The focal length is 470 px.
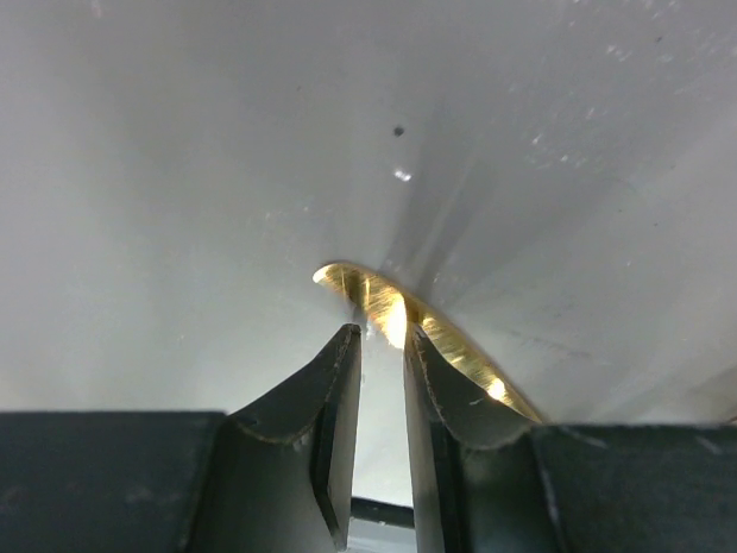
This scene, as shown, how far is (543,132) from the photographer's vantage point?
0.319 ft

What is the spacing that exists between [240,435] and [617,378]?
0.533 feet

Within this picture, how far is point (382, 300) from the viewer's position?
0.470 feet

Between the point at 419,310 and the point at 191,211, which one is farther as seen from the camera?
the point at 419,310

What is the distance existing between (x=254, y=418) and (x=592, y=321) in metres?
0.111

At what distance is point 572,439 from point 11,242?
161mm

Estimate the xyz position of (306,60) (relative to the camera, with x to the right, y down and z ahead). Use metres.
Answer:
(-0.012, -0.042, 0.091)

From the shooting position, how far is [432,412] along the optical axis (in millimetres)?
79

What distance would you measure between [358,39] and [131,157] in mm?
62

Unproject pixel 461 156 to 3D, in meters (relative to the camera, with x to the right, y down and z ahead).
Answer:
(0.021, -0.027, 0.104)

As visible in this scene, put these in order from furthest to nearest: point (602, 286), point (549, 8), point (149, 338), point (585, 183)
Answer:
1. point (149, 338)
2. point (602, 286)
3. point (585, 183)
4. point (549, 8)

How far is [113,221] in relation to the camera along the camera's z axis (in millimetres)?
128

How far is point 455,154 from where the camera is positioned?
10.3 cm

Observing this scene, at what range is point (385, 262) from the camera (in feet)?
0.429

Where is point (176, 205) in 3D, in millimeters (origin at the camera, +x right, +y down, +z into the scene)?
(-50, -19, 122)

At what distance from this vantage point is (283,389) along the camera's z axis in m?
0.092

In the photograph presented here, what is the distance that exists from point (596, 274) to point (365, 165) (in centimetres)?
7.1

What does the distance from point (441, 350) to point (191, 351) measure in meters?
0.092

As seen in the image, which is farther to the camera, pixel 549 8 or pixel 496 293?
pixel 496 293

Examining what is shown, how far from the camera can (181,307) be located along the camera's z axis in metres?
0.154

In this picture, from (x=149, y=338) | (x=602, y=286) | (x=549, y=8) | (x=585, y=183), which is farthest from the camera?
(x=149, y=338)

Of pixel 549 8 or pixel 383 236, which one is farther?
pixel 383 236

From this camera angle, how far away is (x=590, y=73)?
88 mm
